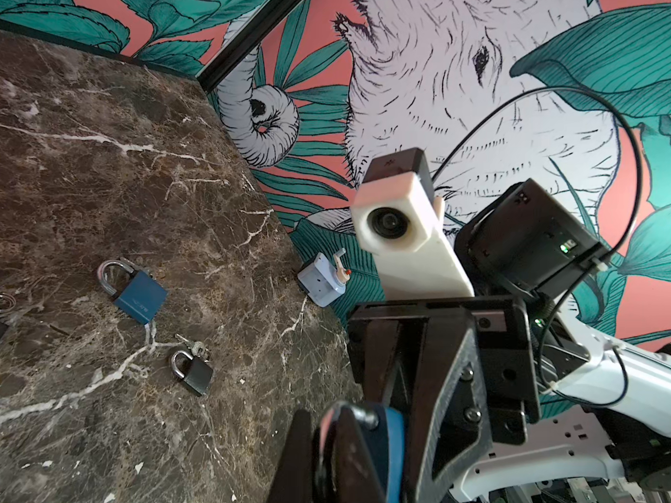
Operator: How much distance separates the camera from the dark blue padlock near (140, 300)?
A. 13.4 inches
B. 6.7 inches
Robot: A. 13.4 inches
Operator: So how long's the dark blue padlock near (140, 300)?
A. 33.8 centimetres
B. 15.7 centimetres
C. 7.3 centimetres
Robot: C. 7.3 centimetres
